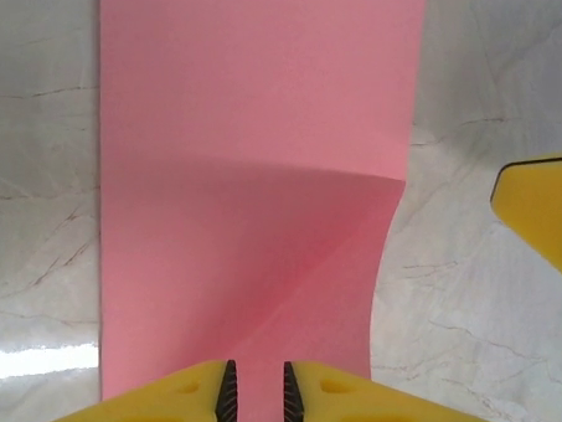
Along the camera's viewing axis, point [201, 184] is 6 inches out.
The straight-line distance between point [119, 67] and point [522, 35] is 7 inches.
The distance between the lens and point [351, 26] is 6 inches.
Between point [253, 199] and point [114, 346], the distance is 2 inches.
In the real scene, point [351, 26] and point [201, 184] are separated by 3 inches, point to point.
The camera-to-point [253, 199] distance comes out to 6 inches.
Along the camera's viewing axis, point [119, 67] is 5 inches out.
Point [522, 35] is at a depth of 8 inches.
